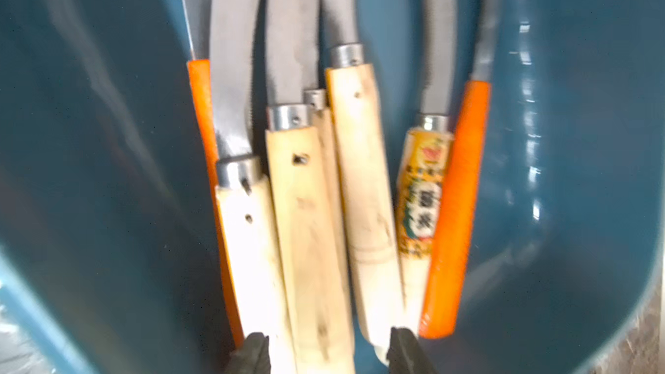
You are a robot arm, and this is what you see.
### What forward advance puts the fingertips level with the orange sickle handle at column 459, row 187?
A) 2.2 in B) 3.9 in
B) 3.9 in

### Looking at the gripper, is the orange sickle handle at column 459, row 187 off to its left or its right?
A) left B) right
B) right

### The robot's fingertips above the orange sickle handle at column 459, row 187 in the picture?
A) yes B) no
B) no

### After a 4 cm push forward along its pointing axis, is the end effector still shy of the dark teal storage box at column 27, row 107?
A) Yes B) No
B) No

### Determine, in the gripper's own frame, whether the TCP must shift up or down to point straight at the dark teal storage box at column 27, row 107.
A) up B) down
A) up

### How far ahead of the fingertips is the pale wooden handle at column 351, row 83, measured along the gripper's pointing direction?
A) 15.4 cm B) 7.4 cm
B) 7.4 cm

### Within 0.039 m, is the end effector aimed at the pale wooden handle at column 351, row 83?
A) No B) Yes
A) No

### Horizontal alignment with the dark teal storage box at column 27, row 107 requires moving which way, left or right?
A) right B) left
B) left

